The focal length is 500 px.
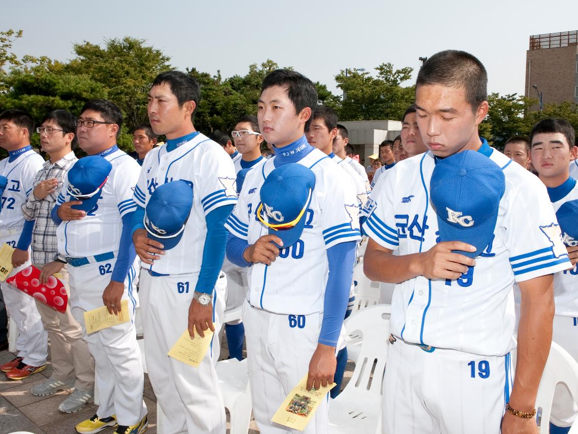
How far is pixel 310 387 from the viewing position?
215 cm

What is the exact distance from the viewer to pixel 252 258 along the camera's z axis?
228 cm

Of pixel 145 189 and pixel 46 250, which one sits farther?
pixel 46 250

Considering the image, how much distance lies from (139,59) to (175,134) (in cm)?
3158

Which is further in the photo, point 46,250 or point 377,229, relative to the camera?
point 46,250

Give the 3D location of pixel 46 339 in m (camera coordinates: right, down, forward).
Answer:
(-2.34, 1.18, 4.76)

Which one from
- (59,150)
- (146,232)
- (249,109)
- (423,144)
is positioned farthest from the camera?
(249,109)

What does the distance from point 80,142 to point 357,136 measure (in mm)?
22102

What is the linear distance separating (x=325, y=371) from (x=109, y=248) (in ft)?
6.69

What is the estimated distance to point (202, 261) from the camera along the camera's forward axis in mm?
2798

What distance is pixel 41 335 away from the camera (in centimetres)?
469

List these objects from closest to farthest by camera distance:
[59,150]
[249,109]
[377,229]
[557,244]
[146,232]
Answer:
1. [557,244]
2. [377,229]
3. [146,232]
4. [59,150]
5. [249,109]

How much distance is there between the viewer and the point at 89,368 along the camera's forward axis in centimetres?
399

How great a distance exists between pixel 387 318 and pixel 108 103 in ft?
8.51

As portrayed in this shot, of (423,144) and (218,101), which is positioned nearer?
(423,144)

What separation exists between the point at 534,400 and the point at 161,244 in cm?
193

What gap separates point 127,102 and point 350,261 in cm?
2932

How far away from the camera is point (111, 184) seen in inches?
138

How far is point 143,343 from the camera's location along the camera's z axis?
12.3ft

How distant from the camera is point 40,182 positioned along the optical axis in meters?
3.97

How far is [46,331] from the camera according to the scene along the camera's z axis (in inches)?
189

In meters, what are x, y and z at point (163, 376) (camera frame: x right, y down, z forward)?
(-0.75, 0.96, 2.97)

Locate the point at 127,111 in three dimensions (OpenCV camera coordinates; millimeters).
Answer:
(-9545, -6245, 29228)
